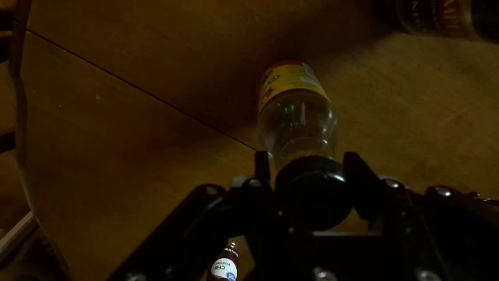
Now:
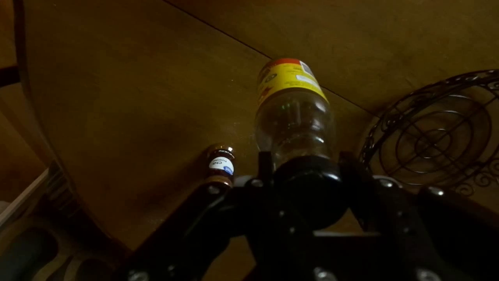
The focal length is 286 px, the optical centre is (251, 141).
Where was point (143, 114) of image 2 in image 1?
[144, 207]
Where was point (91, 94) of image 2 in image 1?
[91, 186]
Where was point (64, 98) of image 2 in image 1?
[63, 188]
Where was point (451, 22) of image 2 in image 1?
[473, 143]
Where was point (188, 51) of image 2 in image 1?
[195, 154]
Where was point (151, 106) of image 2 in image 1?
[153, 200]
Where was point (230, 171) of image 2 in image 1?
[234, 278]
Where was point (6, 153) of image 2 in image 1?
[2, 180]
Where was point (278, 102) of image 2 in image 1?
moved
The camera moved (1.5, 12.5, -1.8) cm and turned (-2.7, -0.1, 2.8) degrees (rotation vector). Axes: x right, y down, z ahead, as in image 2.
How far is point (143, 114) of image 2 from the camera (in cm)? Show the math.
Match in image 1: (144, 207)
Lens distortion: small
With the camera's turn undone = (144, 207) rotated by (2.7, 0.1, -2.8) degrees = (149, 198)
Parallax in y = 198 - 114 = 84 px
Pixels from centre = 198 - 141 = 57 px
Depth = (focal length * move down - pixels from centre * move ahead) / parallax = (286 * 12.5 - 57 * (-1.8)) / 84 = (3575 - (-102.6)) / 84 = 3677.6 / 84 = 43.8 cm
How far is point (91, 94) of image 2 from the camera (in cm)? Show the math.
Match in image 1: (91, 186)
Lens distortion: small
With the camera's turn undone = (91, 186) rotated by (2.7, 0.1, -2.8) degrees = (95, 180)
Parallax in y = 180 - 94 = 86 px
Pixels from centre = 180 - 141 = 39 px
Depth = (focal length * move down - pixels from centre * move ahead) / parallax = (286 * 12.5 - 39 * (-1.8)) / 86 = (3575 - (-70.2)) / 86 = 3645.2 / 86 = 42.4 cm
